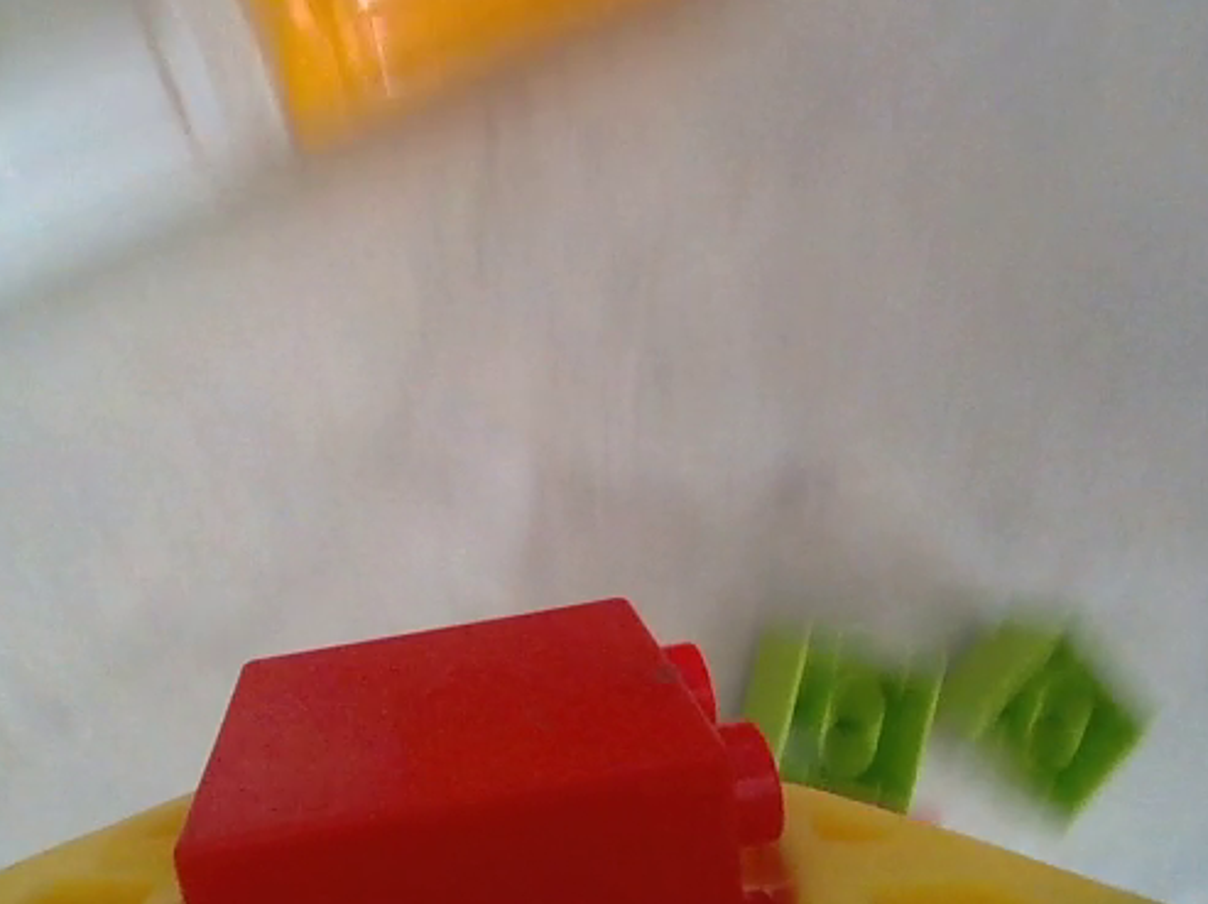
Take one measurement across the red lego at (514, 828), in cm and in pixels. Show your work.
Actual size ~ 4.4 cm
Edge pixels: (187, 828), (780, 828)
Apparent size = 780 - 187 = 593 px
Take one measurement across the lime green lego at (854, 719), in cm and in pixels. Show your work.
Actual size ~ 3.6 cm
Edge pixels: (749, 691), (924, 739)
Apparent size = sqrt((924 - 749)**2 + (739 - 691)**2) = 181 px
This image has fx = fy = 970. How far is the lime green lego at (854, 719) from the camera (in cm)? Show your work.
Depth = focal length * actual size / apparent size = 970 * 3.6 / 181 = 19.3 cm
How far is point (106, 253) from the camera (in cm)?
19.1
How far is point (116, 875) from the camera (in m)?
0.071
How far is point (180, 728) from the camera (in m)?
0.191
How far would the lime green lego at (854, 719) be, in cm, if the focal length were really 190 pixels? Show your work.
Depth = focal length * actual size / apparent size = 190 * 3.6 / 181 = 3.8 cm
